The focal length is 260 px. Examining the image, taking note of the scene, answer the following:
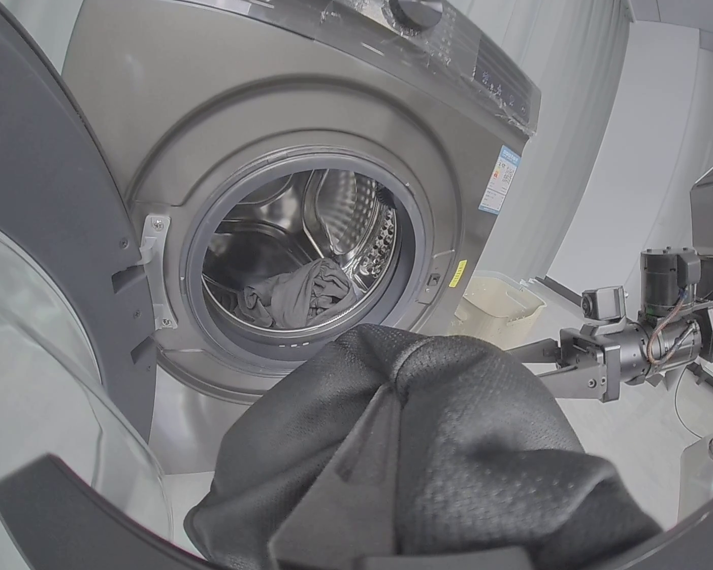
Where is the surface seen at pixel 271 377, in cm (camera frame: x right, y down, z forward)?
(-12.7, 13.7, 38.6)

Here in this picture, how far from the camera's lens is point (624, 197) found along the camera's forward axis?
138.8 centimetres

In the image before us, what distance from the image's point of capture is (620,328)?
167 mm

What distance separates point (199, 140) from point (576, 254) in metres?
2.651

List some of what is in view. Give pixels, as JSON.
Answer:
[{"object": "garment", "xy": [448, 447]}]

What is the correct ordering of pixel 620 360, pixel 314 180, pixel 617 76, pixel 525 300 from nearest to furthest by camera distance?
pixel 620 360 < pixel 314 180 < pixel 525 300 < pixel 617 76

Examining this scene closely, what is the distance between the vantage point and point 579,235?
1.782 metres

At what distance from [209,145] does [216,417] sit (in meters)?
0.382

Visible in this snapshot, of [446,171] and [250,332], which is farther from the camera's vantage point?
[250,332]

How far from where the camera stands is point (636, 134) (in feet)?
3.770

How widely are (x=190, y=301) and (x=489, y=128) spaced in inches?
17.01

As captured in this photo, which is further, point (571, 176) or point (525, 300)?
point (571, 176)

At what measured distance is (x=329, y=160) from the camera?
24.7cm

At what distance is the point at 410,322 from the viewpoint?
0.459 meters

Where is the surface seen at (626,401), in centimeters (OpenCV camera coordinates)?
(129.9, 66.1, 85.4)

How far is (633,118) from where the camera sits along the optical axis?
44.34 inches

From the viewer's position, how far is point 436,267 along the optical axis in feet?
1.370

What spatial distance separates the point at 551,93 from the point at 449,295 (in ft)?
4.601
